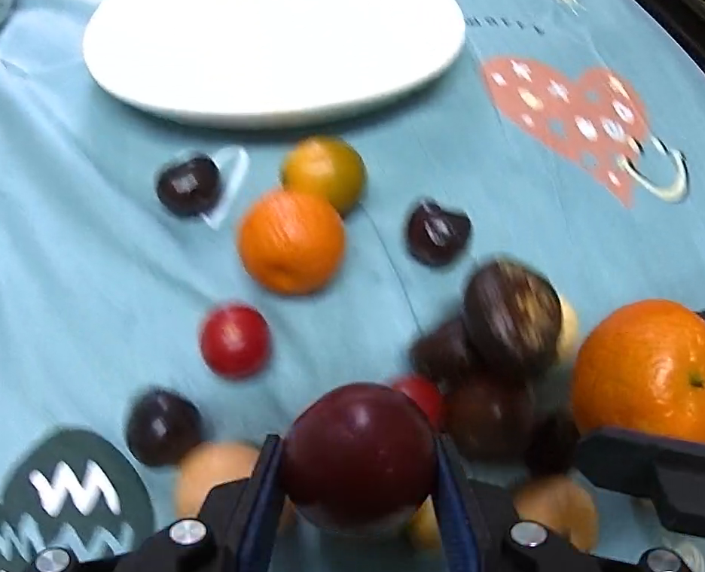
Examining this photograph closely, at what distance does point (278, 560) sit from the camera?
15.7 centimetres

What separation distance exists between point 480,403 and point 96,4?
0.423 m

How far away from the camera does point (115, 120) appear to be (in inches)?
9.60

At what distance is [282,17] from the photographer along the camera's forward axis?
29.6 cm

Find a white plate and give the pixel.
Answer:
[273,25]

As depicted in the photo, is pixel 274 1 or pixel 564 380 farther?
pixel 274 1

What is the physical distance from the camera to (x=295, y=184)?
0.669ft

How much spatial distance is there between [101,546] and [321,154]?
0.197 m

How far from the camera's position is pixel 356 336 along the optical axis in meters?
0.204

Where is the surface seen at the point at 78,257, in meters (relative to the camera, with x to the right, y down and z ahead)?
(-0.137, -0.017, 0.203)

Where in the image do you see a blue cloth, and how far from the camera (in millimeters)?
[2,272], 194 millimeters

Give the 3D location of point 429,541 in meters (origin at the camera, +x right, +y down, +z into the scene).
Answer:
(0.029, 0.096, 0.153)

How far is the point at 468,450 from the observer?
0.170m

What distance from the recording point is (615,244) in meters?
0.247

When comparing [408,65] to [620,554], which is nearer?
[620,554]

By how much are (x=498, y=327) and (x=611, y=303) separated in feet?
0.399

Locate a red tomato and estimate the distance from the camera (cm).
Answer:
(233, 341), 17.0 cm

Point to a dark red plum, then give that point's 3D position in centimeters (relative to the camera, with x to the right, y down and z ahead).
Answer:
[358,458], at (0.1, 3.7, 9.4)

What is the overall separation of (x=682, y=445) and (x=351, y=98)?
203 millimetres

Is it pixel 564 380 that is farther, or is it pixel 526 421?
pixel 564 380

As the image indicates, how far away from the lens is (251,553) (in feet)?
0.236
